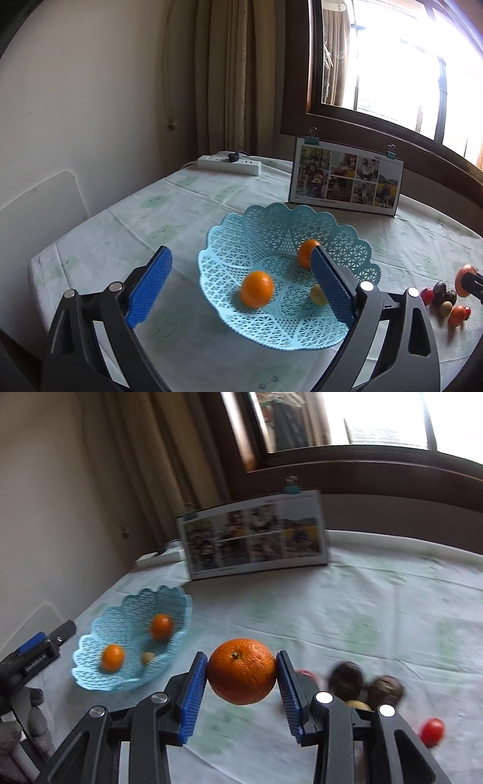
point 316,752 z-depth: 14 cm
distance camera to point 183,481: 78 cm
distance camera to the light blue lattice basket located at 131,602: 36 cm
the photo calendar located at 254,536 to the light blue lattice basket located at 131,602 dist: 26 cm
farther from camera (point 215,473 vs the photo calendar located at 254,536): Point 215,473
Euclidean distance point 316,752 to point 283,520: 36 cm
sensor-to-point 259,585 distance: 38 cm
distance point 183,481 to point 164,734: 89 cm
